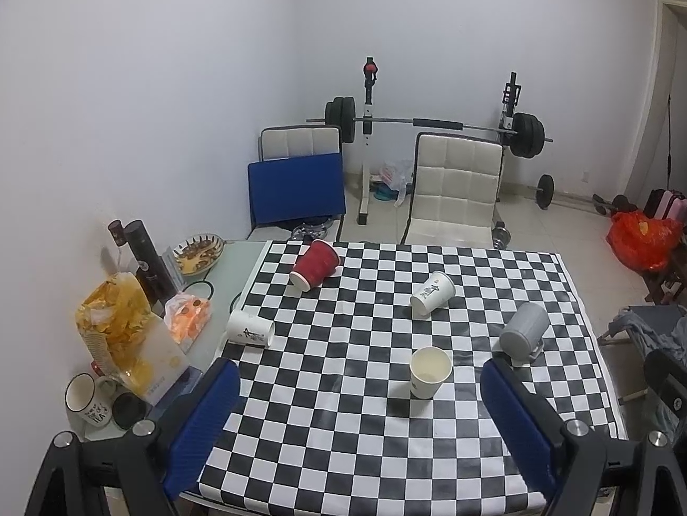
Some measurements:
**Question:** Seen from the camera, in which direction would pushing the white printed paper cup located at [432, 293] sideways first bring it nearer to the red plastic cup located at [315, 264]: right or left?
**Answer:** Left

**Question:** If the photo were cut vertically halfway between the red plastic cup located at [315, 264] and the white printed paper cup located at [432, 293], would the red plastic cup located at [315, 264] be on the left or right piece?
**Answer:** Left

